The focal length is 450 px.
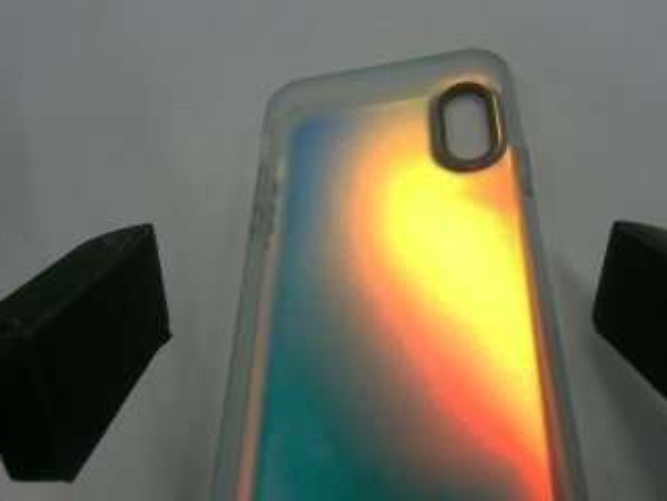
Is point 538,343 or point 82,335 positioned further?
point 538,343

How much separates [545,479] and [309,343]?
0.194 feet

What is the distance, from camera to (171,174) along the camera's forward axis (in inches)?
6.11

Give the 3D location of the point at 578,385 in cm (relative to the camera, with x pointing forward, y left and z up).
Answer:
(9.6, -5.3, -2.9)

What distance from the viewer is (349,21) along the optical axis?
0.170 metres

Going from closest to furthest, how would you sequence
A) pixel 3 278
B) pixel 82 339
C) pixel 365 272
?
pixel 82 339 → pixel 365 272 → pixel 3 278

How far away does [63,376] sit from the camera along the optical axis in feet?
0.201

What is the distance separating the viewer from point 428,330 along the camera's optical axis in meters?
0.109

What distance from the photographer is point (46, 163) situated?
17.4 centimetres

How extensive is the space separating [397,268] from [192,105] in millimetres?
103

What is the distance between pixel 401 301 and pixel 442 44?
0.094 m

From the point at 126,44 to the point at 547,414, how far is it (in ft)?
0.691

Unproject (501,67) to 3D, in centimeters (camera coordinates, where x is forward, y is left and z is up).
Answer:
(14.3, -5.4, 5.8)

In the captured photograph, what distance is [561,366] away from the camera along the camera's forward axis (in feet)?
0.322

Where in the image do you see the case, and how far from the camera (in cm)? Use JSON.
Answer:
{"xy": [407, 314], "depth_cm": 11.2}

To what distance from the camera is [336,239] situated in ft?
0.417

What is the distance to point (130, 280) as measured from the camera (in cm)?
7.7
